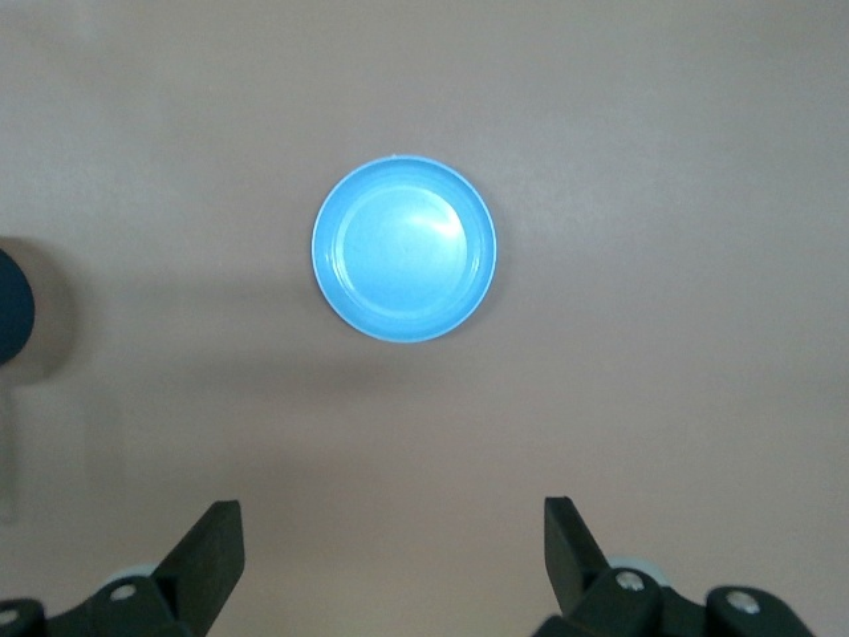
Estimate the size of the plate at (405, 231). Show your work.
Actual size ≈ 19.8 cm
Opposite edges: (403, 157), (403, 341)
Apparent size = 341 − 157 = 184 px
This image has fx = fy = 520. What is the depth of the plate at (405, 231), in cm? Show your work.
Depth = focal length × actual size ÷ apparent size = 520 × 19.8 ÷ 184 = 56.0 cm
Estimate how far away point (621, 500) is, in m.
0.614
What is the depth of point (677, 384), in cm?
59.1
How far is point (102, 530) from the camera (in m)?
0.631
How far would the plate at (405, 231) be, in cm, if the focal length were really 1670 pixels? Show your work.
Depth = focal length × actual size ÷ apparent size = 1670 × 19.8 ÷ 184 = 179.7 cm
